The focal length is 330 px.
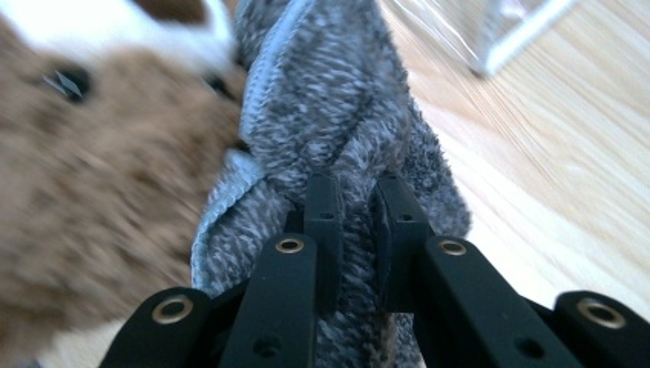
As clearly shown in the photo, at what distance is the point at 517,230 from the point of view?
18.9 cm

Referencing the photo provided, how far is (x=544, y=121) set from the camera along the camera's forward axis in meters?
0.215

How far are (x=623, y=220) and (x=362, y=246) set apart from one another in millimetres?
196

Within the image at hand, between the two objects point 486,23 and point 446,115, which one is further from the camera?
point 486,23

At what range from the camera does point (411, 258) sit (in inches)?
3.14

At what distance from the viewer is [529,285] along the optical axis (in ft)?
0.588

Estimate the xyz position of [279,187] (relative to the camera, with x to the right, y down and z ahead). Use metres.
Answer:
(-0.013, 0.001, 0.099)

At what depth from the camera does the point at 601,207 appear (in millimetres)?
197

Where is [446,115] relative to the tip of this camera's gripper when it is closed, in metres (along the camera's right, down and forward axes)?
(0.069, -0.050, 0.099)

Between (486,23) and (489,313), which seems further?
(486,23)

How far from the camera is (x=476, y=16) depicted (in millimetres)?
242

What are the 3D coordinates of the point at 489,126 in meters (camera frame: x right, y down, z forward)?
(0.105, -0.036, 0.211)

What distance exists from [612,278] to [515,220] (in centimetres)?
5.9

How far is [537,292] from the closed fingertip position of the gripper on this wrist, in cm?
13.5

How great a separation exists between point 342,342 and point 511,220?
5.88 inches

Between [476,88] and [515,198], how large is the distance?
7.7 cm

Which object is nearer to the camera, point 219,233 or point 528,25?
point 219,233

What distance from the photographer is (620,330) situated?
0.052 m

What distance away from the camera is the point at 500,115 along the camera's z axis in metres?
0.214

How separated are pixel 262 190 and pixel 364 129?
0.036 metres

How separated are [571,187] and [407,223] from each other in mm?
179

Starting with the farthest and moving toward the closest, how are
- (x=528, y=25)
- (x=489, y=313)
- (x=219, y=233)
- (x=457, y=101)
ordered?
(x=528, y=25) → (x=457, y=101) → (x=219, y=233) → (x=489, y=313)

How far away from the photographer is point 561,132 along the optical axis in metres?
0.213

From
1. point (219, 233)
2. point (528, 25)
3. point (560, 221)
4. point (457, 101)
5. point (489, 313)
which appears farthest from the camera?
point (528, 25)

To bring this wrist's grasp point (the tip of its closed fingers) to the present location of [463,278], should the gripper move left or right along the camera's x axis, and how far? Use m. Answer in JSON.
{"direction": "right", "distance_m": 0.017}

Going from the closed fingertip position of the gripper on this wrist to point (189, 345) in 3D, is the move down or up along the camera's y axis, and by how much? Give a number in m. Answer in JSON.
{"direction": "down", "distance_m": 0.018}

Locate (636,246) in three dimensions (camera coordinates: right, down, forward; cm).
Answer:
(18.0, 3.6, 19.1)
